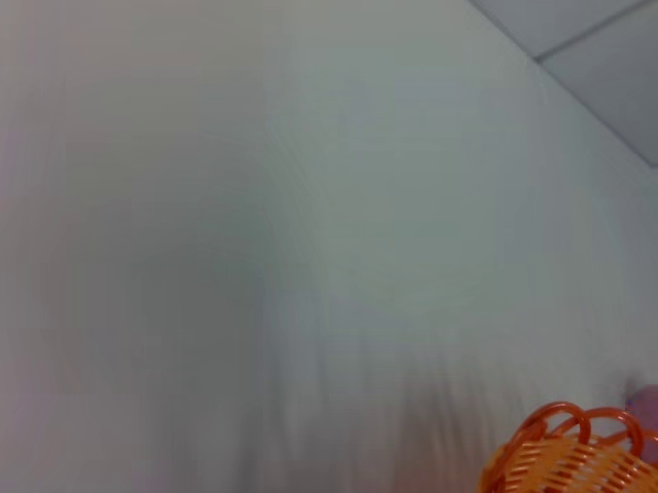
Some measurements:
<question>Please tell me the depth of the spot at (88, 256) as seen from the camera.</question>
<answer>About 15.4 centimeters from the camera.</answer>
<question>Please tell me the depth of the spot at (262, 409) as seen from the camera.</question>
<answer>About 17.8 centimeters from the camera.</answer>
<question>Please tell me the depth of the spot at (416, 47) as seen from the camera.</question>
<answer>About 34.2 centimeters from the camera.</answer>
<question>Please tell me the depth of the spot at (391, 257) as seen from the camera.</question>
<answer>About 25.4 centimeters from the camera.</answer>
<question>Please tell me the depth of the spot at (51, 345) as seen from the camera.</question>
<answer>About 14.0 centimeters from the camera.</answer>
<question>Please tell me the depth of the spot at (84, 14) as seen from the camera.</question>
<answer>About 18.0 centimeters from the camera.</answer>
<question>Checking: how far is the spot at (173, 164) from my camera right now?</question>
<answer>I'd say 18.4 centimeters.</answer>
<question>Now find how far the spot at (391, 257) is from the spot at (88, 256).</question>
<answer>Just about 13.1 centimeters.</answer>
